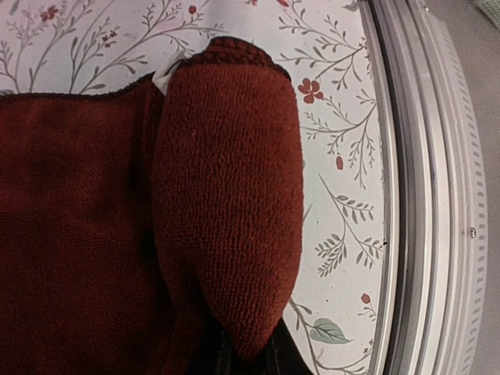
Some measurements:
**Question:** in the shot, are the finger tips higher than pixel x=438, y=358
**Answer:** yes

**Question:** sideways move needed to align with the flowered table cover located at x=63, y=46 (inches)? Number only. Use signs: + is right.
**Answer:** -4.4

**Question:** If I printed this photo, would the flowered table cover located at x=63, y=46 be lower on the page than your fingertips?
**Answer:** no

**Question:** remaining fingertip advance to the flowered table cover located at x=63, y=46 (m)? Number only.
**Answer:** 0.079

